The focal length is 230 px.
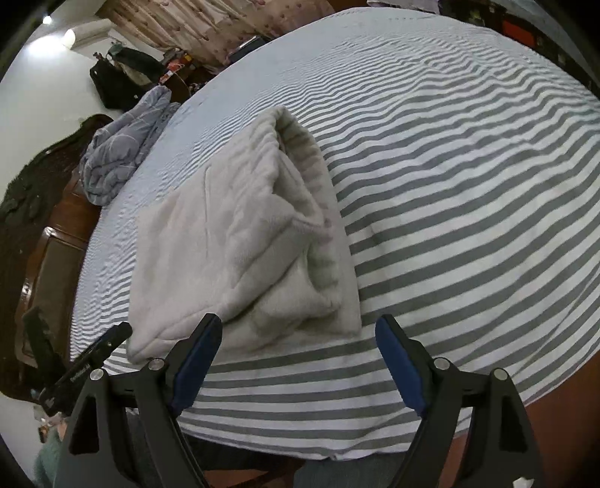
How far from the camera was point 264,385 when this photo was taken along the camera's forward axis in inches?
6.48

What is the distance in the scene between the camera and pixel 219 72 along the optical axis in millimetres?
2308

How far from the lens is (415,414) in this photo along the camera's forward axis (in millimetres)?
106

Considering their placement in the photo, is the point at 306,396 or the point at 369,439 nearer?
the point at 369,439

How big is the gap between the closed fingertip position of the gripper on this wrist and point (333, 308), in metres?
0.02

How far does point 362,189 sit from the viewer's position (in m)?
0.18

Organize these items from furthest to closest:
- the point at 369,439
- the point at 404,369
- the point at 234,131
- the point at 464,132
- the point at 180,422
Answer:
the point at 234,131
the point at 180,422
the point at 464,132
the point at 369,439
the point at 404,369

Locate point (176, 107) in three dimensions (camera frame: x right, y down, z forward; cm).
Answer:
(-81.1, -97.2, 114.2)

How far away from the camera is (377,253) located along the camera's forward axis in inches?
5.93

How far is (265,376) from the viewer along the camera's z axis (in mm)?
167

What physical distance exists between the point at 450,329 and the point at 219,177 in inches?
8.02

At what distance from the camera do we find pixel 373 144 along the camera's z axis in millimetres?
190

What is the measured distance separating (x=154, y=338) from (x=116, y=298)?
310mm

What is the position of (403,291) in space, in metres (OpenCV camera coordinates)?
(0.066, 0.024, 0.135)

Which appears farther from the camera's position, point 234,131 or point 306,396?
point 234,131

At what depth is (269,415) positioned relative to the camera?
154mm

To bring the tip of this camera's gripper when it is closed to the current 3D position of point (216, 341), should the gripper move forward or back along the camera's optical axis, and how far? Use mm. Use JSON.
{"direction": "back", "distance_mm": 30}

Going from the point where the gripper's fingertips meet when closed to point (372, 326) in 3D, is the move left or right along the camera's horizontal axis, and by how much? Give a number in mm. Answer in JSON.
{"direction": "right", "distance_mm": 46}

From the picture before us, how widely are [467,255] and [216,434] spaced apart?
26.8 cm

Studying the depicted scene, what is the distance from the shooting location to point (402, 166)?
16.4cm

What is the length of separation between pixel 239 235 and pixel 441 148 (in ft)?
0.56

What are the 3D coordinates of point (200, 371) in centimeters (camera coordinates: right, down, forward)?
(-4.0, 4.7, 7.9)

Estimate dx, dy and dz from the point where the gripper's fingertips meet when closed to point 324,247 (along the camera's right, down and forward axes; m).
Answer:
(0.015, -0.041, 0.015)

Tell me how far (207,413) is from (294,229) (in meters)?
0.20

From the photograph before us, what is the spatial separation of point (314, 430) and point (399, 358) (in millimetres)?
107

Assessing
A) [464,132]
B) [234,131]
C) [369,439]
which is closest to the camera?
[369,439]

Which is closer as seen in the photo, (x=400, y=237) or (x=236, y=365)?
(x=400, y=237)
